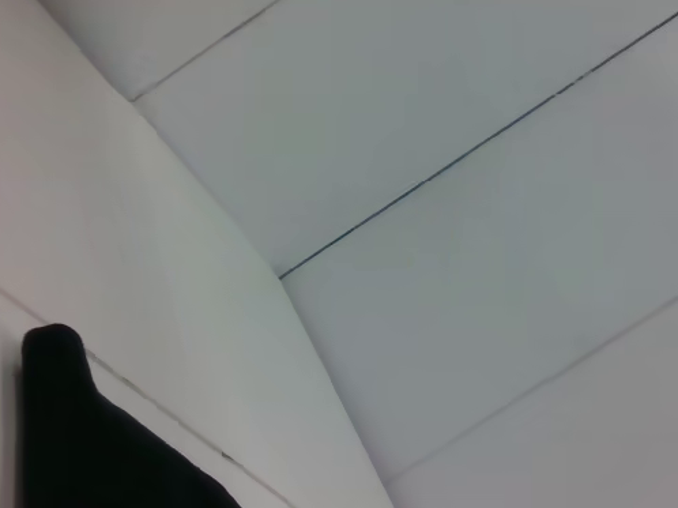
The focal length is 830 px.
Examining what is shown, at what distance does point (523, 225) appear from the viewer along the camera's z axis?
3.747 feet

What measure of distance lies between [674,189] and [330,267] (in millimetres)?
479

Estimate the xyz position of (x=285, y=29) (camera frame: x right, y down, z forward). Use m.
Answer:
(-0.066, -0.274, 1.010)

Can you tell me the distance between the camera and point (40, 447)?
323 millimetres

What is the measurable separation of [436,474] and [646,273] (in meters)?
0.357

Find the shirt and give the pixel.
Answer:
[101, 478]

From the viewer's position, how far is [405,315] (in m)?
1.140

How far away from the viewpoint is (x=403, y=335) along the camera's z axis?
3.687 feet

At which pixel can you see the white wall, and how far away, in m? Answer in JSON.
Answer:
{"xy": [467, 98], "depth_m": 1.180}

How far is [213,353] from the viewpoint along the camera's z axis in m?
0.655

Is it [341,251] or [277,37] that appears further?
[341,251]

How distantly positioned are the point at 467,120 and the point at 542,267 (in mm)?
250

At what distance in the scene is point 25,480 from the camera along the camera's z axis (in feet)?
1.018

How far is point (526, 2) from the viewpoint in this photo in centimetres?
111.6

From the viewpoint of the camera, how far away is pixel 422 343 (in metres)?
1.106

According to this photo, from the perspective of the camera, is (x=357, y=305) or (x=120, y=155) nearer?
(x=120, y=155)

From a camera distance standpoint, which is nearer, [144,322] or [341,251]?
[144,322]

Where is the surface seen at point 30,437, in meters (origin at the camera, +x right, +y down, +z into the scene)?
(-0.121, 0.072, 0.326)

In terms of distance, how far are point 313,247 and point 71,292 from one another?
796 millimetres
